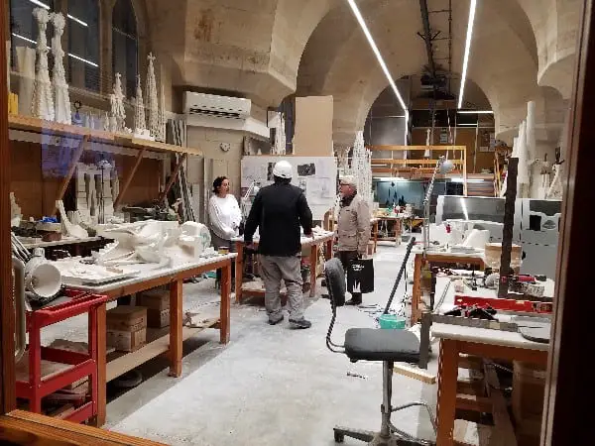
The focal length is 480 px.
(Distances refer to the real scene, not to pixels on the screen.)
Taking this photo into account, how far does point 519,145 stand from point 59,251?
310 inches

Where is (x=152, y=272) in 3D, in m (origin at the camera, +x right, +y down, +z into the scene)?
(-0.96, 0.32, 3.17)

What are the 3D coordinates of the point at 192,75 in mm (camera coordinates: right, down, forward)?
(-1515, -2133, 6973)

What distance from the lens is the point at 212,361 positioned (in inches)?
152

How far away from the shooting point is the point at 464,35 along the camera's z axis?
12281mm

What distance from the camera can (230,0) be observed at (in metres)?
6.64

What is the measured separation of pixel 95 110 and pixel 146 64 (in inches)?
66.1

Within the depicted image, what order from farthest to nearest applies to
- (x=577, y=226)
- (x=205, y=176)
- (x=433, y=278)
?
(x=205, y=176) → (x=433, y=278) → (x=577, y=226)

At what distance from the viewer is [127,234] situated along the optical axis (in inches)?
132

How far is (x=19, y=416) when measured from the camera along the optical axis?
3.23 feet

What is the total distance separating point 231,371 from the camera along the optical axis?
12.0ft

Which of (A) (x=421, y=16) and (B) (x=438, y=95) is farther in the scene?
(B) (x=438, y=95)

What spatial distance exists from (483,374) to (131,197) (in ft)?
15.9

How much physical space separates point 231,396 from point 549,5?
19.9 ft

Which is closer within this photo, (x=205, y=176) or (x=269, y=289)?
(x=269, y=289)

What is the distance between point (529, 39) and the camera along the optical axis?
30.6 ft

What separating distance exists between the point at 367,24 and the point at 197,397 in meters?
9.66

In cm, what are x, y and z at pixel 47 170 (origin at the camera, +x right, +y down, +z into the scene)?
(-252, -52, 484)

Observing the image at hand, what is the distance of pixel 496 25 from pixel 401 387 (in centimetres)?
926

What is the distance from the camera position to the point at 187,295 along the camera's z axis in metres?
5.95

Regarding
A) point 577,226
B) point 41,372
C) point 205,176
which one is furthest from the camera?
point 205,176

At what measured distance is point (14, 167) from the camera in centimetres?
458
